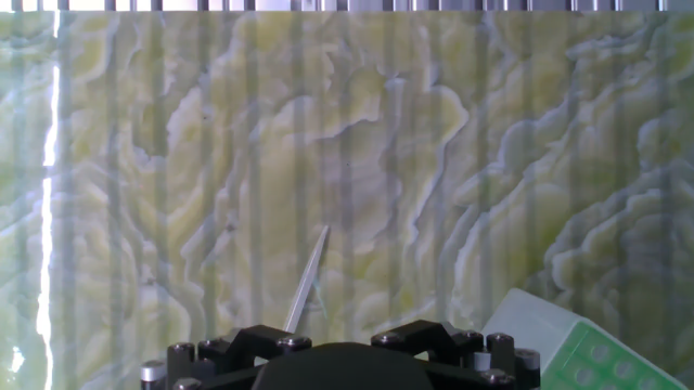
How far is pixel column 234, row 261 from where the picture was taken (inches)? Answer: Close to 16.7 inches.
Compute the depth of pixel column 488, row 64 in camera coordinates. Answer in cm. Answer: It's about 42.9 centimetres away.
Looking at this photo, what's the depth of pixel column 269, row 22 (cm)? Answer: Looks like 42.5 centimetres.
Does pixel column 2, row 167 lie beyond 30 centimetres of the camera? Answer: Yes
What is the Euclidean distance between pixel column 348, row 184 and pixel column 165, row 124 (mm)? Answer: They're about 166 millimetres apart.
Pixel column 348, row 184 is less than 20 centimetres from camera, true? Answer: No
